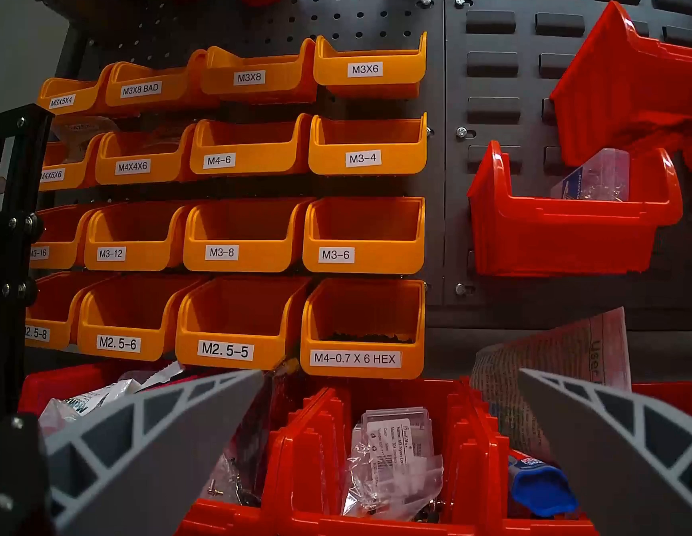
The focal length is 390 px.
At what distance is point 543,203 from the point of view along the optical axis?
191 millimetres

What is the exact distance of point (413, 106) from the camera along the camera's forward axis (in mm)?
374

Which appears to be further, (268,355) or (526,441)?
(268,355)

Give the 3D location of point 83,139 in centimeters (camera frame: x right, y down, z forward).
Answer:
(-28.4, -13.7, 40.0)

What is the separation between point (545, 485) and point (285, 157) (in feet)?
0.927

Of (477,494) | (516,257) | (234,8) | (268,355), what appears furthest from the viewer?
(234,8)

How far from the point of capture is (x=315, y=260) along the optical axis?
0.294 metres

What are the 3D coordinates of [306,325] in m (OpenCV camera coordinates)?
(-0.030, 0.043, 0.293)

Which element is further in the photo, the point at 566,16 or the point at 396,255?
the point at 566,16

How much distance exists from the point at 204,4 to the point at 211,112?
16.3 cm

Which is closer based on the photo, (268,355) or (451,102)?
(268,355)

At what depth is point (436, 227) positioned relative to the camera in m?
0.361

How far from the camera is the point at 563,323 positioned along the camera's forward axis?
330mm

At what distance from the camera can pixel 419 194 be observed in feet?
1.205

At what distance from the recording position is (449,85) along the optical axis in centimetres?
36.9

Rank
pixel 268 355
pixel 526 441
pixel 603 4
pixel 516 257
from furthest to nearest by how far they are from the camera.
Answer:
pixel 603 4 > pixel 268 355 > pixel 526 441 > pixel 516 257

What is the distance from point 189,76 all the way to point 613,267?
0.359 meters

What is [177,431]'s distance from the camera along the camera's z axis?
0.078m

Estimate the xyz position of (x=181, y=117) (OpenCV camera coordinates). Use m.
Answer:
(-0.174, -0.158, 0.405)

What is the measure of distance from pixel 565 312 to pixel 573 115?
0.176 m

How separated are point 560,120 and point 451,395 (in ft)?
0.883

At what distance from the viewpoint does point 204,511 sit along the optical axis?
0.187 meters
